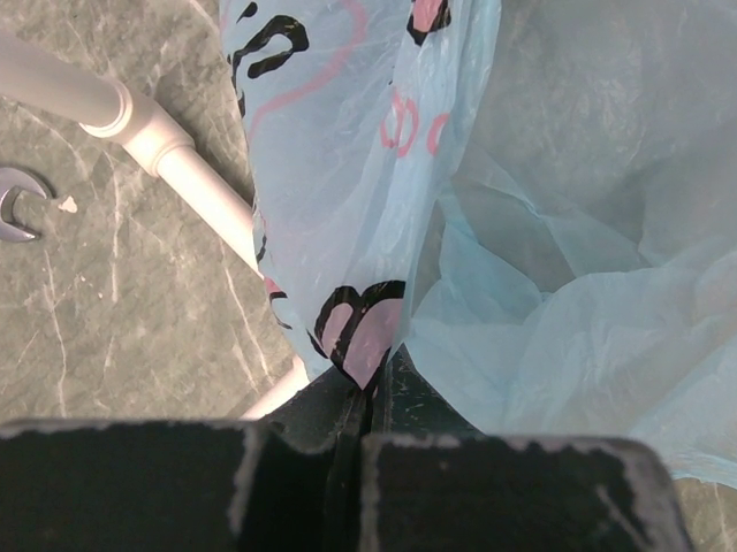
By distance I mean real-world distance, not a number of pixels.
The spot at pixel 149,46 and the spot at pixel 23,124 are 3.9 inches apart.
The spot at pixel 91,306 and the spot at pixel 735,303 are 15.8 inches apart.
The spot at pixel 168,144 and the spot at pixel 425,283 are 6.7 inches apart.
Between the spot at pixel 91,306 and the spot at pixel 735,303, the object deeper in the scene is the spot at pixel 91,306.
The spot at pixel 149,46 sits 12.8 inches from the camera.
The distance from the camera to the spot at pixel 591,173 comes out to 11.4 inches.
